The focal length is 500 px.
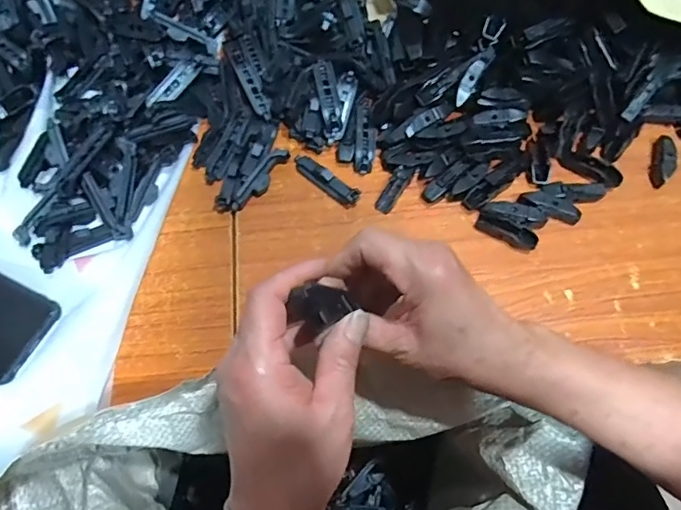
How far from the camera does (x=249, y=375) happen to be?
24.6 centimetres

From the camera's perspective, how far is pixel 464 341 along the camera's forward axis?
28.0 centimetres

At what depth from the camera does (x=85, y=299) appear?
42.3cm

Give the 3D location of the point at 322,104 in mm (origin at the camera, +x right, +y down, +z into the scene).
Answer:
(-17, -141, 465)

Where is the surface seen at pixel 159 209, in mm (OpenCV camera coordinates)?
(-167, -42, 455)

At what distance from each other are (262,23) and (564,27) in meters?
0.29

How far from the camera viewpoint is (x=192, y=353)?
408 millimetres

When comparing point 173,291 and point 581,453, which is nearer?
point 581,453

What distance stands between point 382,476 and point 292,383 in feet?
1.33

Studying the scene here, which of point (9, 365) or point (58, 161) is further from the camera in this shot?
point (58, 161)

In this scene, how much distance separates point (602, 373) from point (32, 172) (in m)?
0.49

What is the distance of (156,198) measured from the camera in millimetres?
457

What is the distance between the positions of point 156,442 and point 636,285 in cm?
41.0

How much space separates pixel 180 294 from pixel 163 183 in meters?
0.11

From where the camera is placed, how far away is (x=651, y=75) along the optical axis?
449mm

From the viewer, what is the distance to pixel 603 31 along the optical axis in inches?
18.07

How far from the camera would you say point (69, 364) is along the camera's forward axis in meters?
0.40

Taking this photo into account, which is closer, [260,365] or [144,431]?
[260,365]

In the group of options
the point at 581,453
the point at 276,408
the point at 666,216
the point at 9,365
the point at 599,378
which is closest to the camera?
the point at 276,408

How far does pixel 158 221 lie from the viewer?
0.45 m

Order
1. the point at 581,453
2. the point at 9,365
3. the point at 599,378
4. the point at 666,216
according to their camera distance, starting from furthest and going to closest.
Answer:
the point at 666,216 > the point at 9,365 > the point at 581,453 > the point at 599,378

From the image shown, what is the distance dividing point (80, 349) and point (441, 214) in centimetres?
32.9

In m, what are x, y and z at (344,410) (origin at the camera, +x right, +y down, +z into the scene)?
(0.002, 0.082, 0.261)
